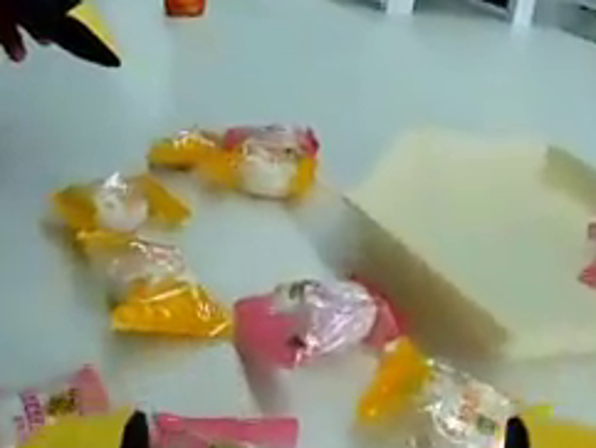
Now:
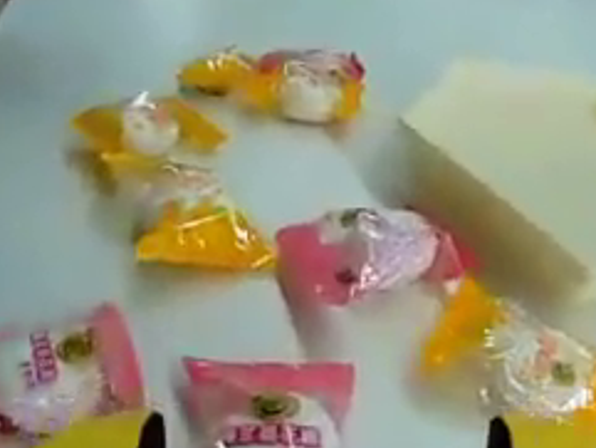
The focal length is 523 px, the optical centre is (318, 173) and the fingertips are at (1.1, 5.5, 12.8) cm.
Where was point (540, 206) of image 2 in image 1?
[473, 273]
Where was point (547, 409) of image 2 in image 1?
out of view
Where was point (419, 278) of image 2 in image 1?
[360, 341]
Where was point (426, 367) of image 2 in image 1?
[362, 420]
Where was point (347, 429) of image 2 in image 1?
out of view
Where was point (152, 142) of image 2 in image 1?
[122, 220]
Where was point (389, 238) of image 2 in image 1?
[332, 307]
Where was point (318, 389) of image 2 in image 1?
[266, 439]
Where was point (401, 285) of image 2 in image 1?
[343, 349]
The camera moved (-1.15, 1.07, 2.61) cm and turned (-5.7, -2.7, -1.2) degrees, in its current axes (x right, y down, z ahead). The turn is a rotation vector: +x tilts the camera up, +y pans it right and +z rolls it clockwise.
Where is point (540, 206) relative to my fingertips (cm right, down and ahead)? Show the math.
Match in image 1: (473, 273)
Lens distortion: too large to triangulate
Depth ≈ 24.1 cm
Right of the camera ≈ 10.9 cm
Down from the camera ≈ 1.6 cm
Offset = (right, down, depth) − fingertips = (10.9, 1.6, 24.1) − (1.1, 5.5, 12.8) = (9.8, -3.9, 11.3) cm
Between the fingers? no
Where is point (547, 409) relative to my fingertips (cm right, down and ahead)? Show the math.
Match in image 1: out of view, so can't triangulate
Depth ≈ 13.5 cm
Right of the camera ≈ 6.9 cm
Down from the camera ≈ 7.1 cm
Offset = (right, down, depth) − fingertips = (6.9, 7.1, 13.5) − (1.1, 5.5, 12.8) = (5.8, 1.6, 0.7) cm
Between the fingers? no
